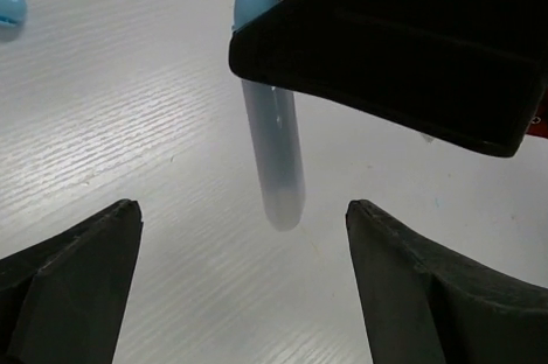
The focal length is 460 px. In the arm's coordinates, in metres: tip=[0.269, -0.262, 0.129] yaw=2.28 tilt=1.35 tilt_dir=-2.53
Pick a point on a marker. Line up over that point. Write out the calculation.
Marker: pixel (271, 107)
Spot straight below the gripper: (161, 273)
Error right in the image ≈ 0.003 m
Error up in the image ≈ 0.029 m
Image right, in the arm's axes = (cos(yaw), sin(yaw)) = (cos(2.28), sin(2.28)) = (-0.651, 0.759)
Image up, in the arm's axes = (-sin(yaw), cos(yaw)) = (-0.759, -0.651)
Move = error right * image right + error up * image up = 0.003 * (-0.651, 0.759) + 0.029 * (-0.759, -0.651) = (-0.024, -0.017) m
Goal = tip + move = (0.269, -0.262) + (-0.024, -0.017) = (0.245, -0.279) m
Length of the move = sqrt((-0.024)^2 + (-0.017)^2) = 0.029 m
Lined up to begin with (within 0.02 m)? 0.029 >= 0.02, so no
